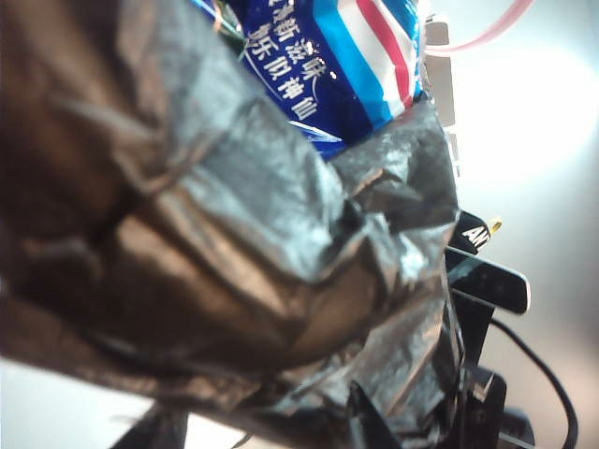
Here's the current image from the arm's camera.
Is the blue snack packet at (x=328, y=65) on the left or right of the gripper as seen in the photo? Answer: right
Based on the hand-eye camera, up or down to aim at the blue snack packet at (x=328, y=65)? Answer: up
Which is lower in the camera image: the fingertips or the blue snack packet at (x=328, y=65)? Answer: the fingertips
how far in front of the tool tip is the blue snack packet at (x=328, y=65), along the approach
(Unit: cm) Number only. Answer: 11.6
